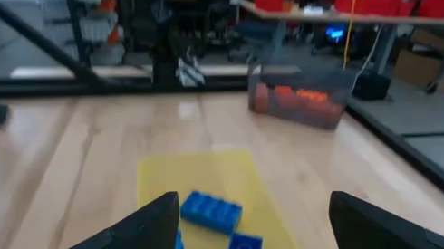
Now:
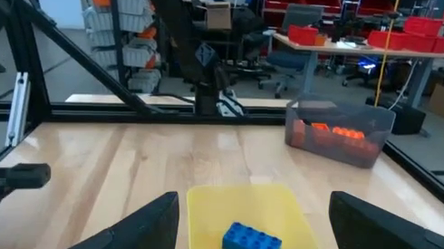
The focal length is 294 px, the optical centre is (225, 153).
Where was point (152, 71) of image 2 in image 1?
[115, 45]
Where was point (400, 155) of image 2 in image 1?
[363, 115]
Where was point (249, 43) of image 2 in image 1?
[216, 13]
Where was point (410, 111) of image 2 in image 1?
[375, 77]
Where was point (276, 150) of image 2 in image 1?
[240, 117]
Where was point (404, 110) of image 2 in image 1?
[370, 76]
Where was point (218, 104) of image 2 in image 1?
[178, 73]
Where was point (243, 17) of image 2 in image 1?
out of view
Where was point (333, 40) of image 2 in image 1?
[300, 6]
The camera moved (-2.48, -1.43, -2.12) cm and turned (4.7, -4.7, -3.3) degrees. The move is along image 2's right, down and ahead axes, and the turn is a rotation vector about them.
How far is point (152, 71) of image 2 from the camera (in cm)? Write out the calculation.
In image 1: (115, 45)
Lens distortion: small
Corrected for the turn = (115, 45) rotated by (-4.7, 4.7, 3.3) degrees = (150, 69)
Shift in x = 150 - 152 = -2 px, too small to triangulate
Estimated depth ≈ 284.1 cm
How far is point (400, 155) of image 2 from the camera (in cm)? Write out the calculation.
In image 1: (363, 115)
Lens distortion: small
Corrected for the turn = (363, 115) rotated by (-4.7, 4.7, 3.3) degrees = (394, 147)
Shift in y = 147 - 155 = -8 px, too small to triangulate
Estimated depth ≈ 56.0 cm
